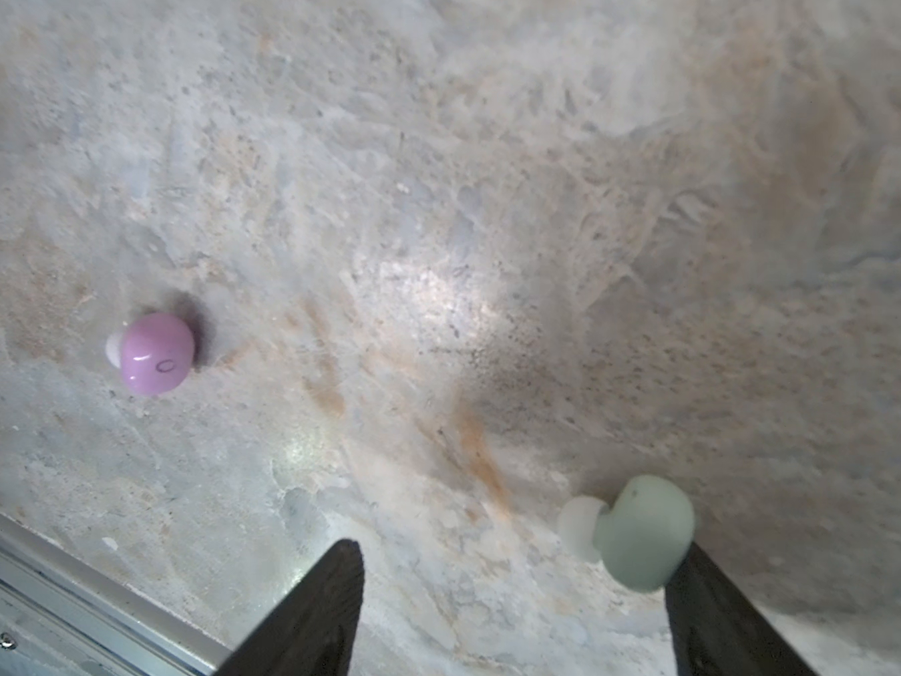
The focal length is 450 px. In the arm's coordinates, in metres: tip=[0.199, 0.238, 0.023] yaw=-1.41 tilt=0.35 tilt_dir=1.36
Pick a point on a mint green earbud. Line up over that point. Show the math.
Mint green earbud: at (644, 534)
Going straight down, the gripper lands at: (528, 514)
Offset right in the image ≈ 0.026 m
Offset up in the image ≈ 0.012 m, ignoring height (the point only appears below the landing spot because of the viewpoint)
Image right, in the arm's axes = (cos(yaw), sin(yaw)) = (cos(-1.41), sin(-1.41)) = (0.160, -0.987)
Image up, in the arm's axes = (-sin(yaw), cos(yaw)) = (0.987, 0.160)
Move = offset right × image right + offset up × image up = 0.026 × (0.160, -0.987) + 0.012 × (0.987, 0.160) = (0.016, -0.024) m
Goal = tip + move = (0.199, 0.238) + (0.016, -0.024) = (0.215, 0.214) m
Length of the move = √(0.016² + (-0.024)²) = 0.029 m
Lined up before moving (within 0.02 m)? 0.029 ≥ 0.02, so no
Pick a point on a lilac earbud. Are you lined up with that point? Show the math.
Lilac earbud: at (157, 353)
Going straight down, the gripper lands at: (528, 514)
Offset right in the image ≈ -0.093 m
Offset up in the image ≈ 0.030 m
Image right, in the arm's axes = (cos(yaw), sin(yaw)) = (cos(-1.41), sin(-1.41)) = (0.160, -0.987)
Image up, in the arm's axes = (-sin(yaw), cos(yaw)) = (0.987, 0.160)
Move = offset right × image right + offset up × image up = -0.093 × (0.160, -0.987) + 0.030 × (0.987, 0.160) = (0.015, 0.097) m
Goal = tip + move = (0.199, 0.238) + (0.015, 0.097) = (0.214, 0.335) m
Length of the move = √(0.015² + 0.097²) = 0.098 m
Lined up (within 0.02 m)? 0.098 ≥ 0.02, so no
